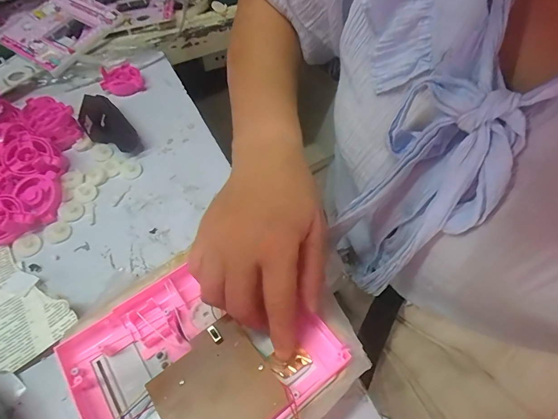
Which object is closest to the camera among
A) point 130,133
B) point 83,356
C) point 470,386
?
point 83,356

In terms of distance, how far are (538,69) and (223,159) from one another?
0.303 m

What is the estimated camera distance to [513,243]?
19.5 centimetres

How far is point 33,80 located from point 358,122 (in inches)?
18.74

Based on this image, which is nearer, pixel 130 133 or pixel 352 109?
pixel 352 109

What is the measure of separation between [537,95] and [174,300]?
262 mm

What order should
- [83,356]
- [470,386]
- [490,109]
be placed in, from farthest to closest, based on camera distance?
[470,386]
[83,356]
[490,109]

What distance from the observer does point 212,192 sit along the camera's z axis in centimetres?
38.6

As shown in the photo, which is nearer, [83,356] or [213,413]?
[213,413]

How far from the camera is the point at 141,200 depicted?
37.9 cm

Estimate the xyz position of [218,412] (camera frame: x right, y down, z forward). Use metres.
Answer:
(-0.039, 0.131, 0.230)

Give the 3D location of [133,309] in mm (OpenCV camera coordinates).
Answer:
(-110, 76, 270)

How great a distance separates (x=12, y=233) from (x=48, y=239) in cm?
3.1

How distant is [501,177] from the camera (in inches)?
7.52

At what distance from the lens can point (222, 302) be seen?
237mm

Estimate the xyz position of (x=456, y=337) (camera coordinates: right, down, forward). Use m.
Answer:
(0.163, 0.117, 0.332)

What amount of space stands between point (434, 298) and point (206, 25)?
0.520 meters

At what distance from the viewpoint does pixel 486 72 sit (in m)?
0.184

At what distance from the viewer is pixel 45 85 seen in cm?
50.1

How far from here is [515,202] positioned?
0.640ft

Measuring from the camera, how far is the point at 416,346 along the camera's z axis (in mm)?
342

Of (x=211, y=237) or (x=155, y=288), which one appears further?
(x=155, y=288)
